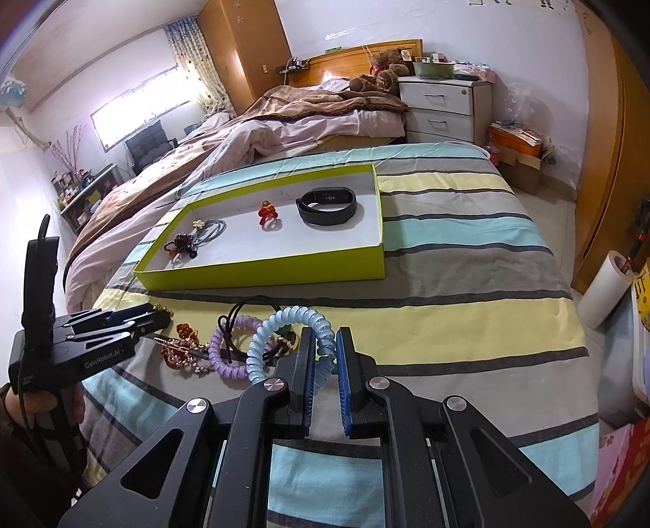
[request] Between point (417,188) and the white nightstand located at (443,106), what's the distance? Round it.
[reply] about 102 centimeters
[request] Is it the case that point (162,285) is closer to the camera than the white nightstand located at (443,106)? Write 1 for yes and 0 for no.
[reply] 1
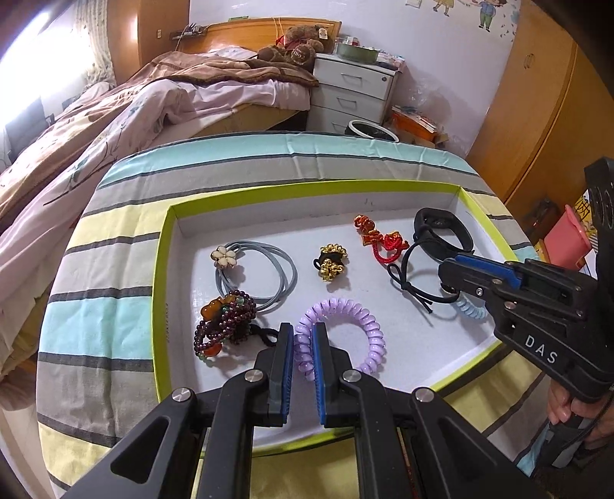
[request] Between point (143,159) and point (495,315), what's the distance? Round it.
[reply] about 37 centimeters
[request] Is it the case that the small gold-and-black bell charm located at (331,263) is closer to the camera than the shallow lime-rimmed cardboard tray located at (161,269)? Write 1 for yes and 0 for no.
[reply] 0
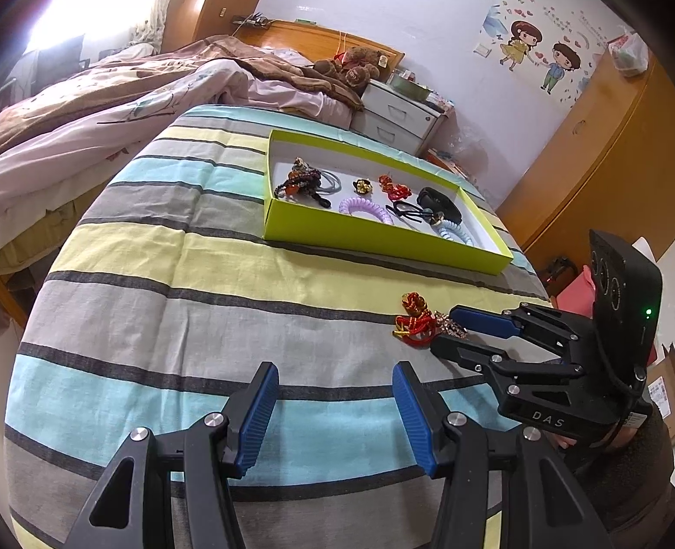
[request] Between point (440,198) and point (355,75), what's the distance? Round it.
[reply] about 116 centimeters
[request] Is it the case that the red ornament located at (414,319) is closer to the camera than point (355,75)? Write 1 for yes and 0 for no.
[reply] 1
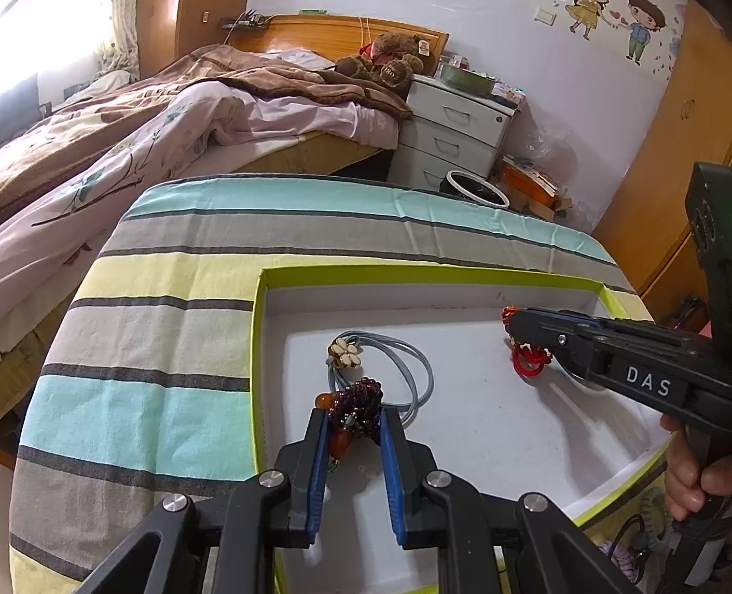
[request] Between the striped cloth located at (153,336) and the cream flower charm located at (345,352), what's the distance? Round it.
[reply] about 11 centimeters
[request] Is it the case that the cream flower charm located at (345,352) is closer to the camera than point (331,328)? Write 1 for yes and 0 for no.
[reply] 1
